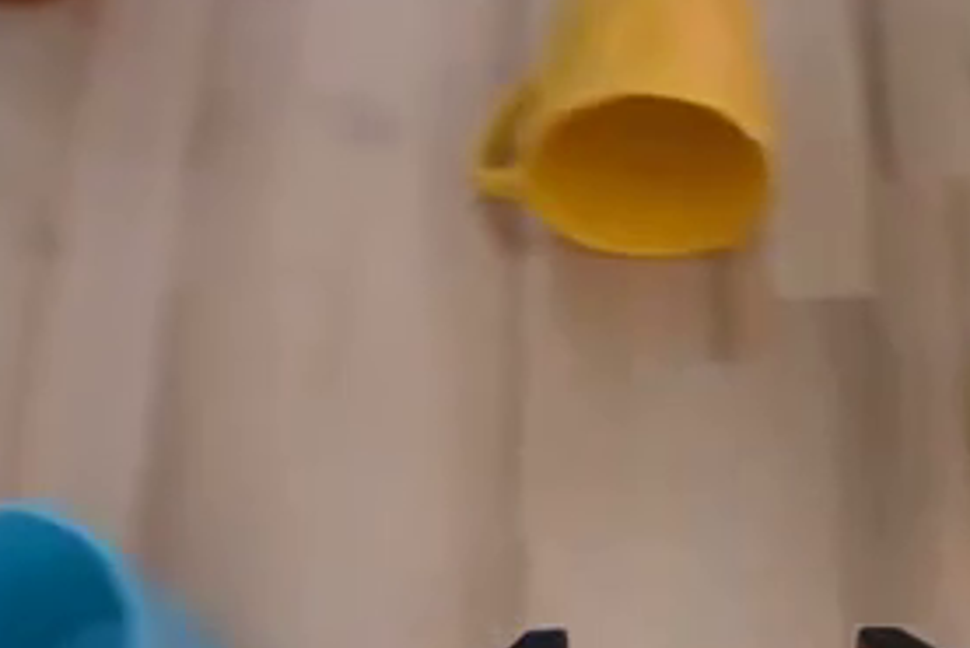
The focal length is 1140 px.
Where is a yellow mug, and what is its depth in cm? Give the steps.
Location: (632, 138)
Endpoints: (552, 32), (768, 148)
Span in the image = √((768 − 552)² + (148 − 32)²) = 245 px
True span ≈ 8.5 cm
Depth = focal length × true span ÷ span in the image = 1140 × 8.5 ÷ 245 = 39.6 cm
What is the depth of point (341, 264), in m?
0.442
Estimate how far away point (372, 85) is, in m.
0.470
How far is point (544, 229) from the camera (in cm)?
44.5
